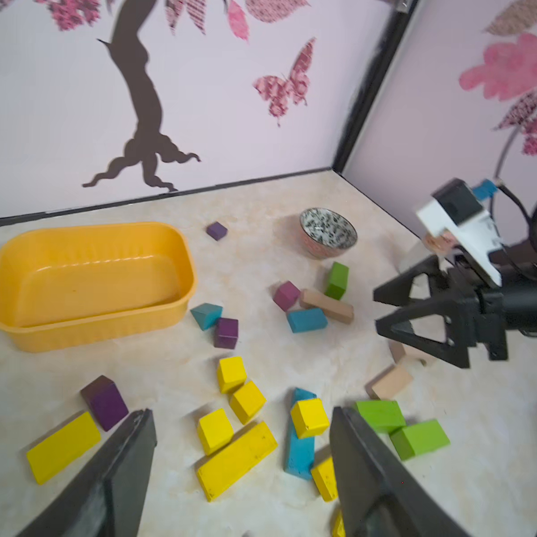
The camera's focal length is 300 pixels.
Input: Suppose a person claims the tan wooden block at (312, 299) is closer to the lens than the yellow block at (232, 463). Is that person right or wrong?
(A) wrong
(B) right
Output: (A) wrong
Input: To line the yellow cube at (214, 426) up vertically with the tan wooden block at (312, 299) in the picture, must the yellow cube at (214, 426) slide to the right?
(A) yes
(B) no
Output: (A) yes
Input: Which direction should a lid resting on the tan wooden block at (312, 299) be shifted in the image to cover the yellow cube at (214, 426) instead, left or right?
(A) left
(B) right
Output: (A) left
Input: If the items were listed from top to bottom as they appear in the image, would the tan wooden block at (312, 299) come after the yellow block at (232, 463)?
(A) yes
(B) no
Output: (B) no
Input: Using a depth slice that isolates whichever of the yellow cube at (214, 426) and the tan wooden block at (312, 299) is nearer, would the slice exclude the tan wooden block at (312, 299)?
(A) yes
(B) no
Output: (A) yes
